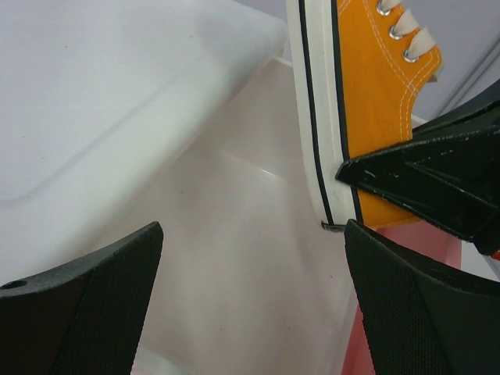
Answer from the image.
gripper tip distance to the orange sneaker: 11.5 cm
